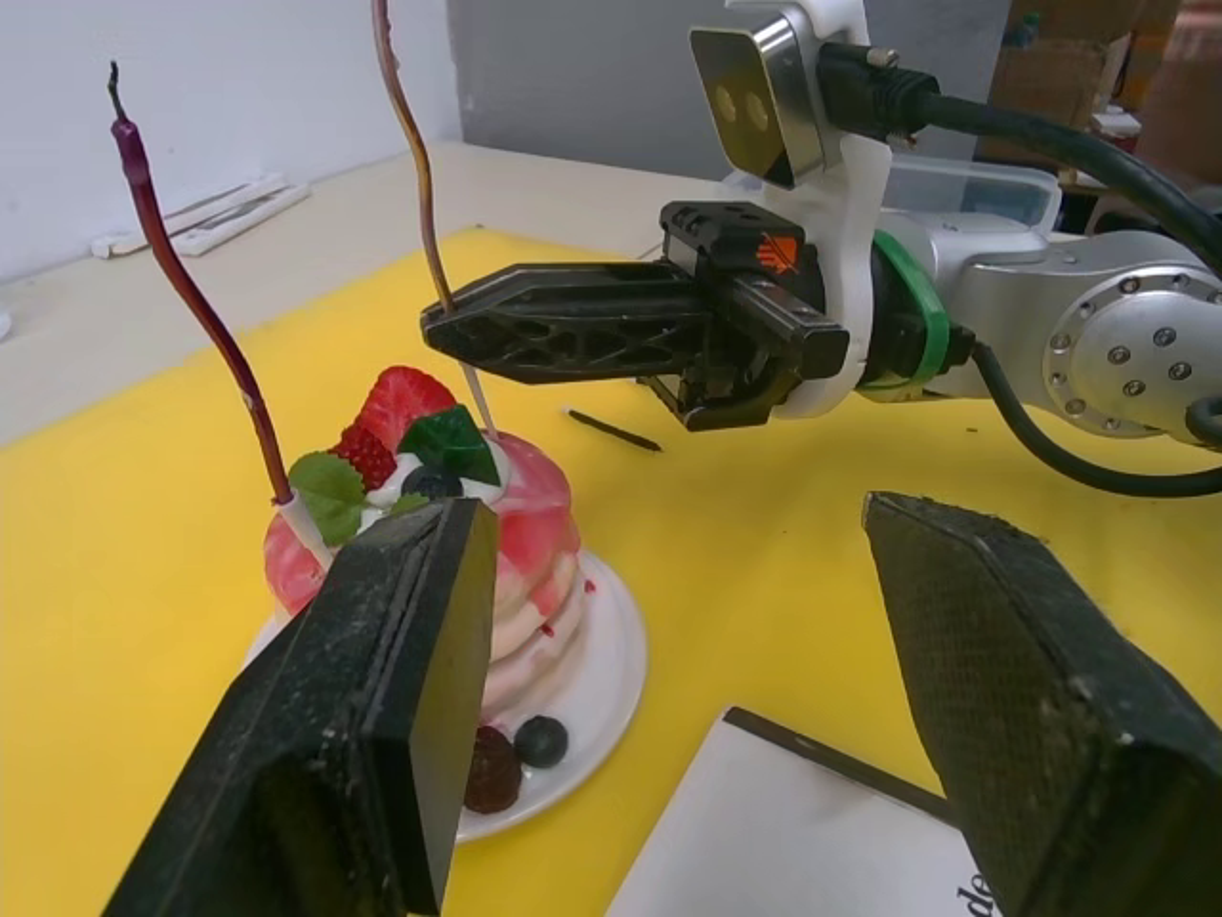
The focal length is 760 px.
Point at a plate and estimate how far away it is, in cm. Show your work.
Pixel: (596, 686)
Edge pixels: (523, 697), (617, 740)
Apparent size = √((617 - 523)² + (740 - 697)²) = 103 px
Actual size ≈ 2.8 cm
Depth = focal length · actual size / apparent size = 760 · 2.8 / 103 = 20.7 cm
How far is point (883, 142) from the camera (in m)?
0.183
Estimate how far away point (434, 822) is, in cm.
6.4
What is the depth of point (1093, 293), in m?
0.220
